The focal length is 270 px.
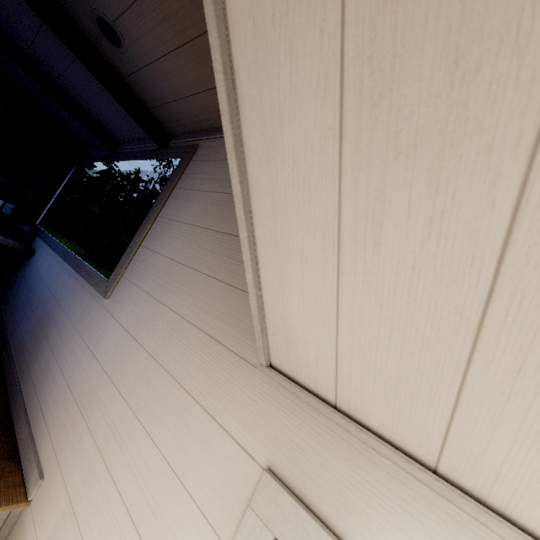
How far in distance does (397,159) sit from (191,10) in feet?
4.38

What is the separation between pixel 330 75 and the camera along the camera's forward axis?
41 cm

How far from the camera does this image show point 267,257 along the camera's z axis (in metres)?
0.67

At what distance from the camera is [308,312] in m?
0.65

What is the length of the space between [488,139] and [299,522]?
859 millimetres

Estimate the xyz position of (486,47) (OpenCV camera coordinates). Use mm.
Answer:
(231, -237, 288)

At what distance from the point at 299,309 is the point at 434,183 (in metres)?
0.39

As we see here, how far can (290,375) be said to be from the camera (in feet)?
2.66

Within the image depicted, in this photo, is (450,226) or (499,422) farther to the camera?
(499,422)

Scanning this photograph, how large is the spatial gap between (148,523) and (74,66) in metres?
2.84

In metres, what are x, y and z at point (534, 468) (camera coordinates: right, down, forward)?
(0.42, 0.31, 0.42)

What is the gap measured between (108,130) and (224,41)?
291 cm

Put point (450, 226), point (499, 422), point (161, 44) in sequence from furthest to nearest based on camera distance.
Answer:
point (161, 44), point (499, 422), point (450, 226)

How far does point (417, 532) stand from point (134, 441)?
1.00 m

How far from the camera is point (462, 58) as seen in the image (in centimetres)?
30

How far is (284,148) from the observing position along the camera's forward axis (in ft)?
1.68

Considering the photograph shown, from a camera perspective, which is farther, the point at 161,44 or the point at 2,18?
the point at 2,18

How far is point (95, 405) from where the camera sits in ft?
4.29

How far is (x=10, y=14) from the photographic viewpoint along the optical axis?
6.21 ft

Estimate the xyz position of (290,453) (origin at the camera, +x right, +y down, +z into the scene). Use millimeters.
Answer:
(57, 509, 749)

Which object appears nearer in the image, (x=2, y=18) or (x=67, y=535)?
(x=67, y=535)

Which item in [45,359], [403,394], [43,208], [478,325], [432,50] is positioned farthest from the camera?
[43,208]

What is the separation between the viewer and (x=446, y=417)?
0.50 meters
